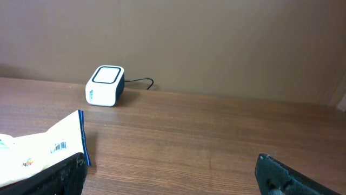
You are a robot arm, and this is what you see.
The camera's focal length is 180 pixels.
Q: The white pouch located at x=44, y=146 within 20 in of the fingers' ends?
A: yes
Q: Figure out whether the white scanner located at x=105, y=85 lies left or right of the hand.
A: left
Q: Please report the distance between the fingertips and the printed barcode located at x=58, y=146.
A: 12.8 in
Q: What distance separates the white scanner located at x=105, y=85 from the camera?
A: 19.5 in
